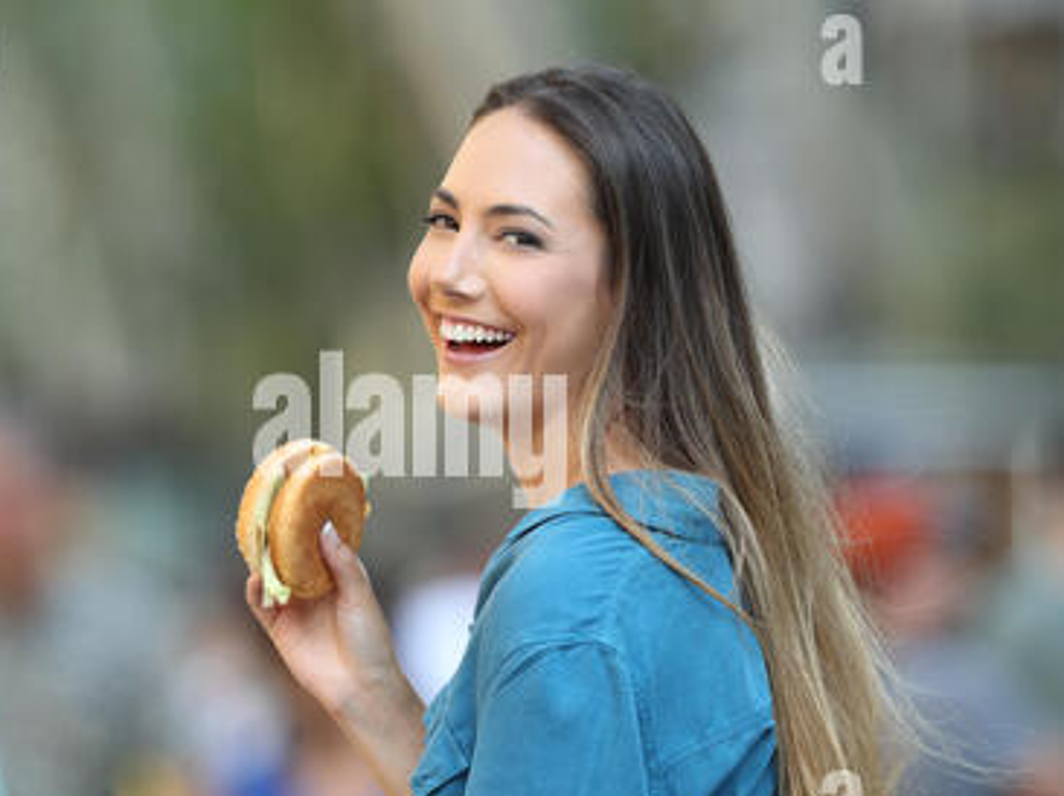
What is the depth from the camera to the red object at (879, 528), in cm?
755.9
